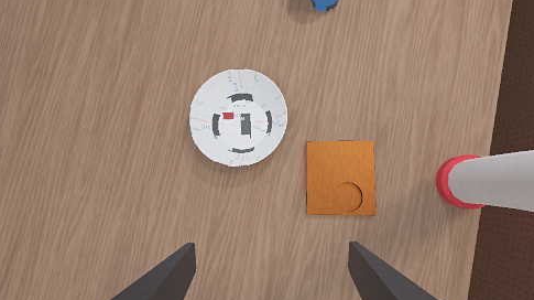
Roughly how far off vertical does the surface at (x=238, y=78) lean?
36 degrees
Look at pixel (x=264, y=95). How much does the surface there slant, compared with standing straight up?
38 degrees
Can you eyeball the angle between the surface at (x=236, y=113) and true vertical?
90 degrees
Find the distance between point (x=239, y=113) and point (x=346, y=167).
0.218 metres
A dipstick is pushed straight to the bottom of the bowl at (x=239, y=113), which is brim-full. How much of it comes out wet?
0.047 metres
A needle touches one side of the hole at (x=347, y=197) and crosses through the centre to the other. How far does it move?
0.052 metres
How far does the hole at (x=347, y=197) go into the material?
0.008 metres
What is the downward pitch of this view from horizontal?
79 degrees
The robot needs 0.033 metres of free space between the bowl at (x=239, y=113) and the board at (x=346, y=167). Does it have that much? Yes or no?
Yes
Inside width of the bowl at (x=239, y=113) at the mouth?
0.164 metres
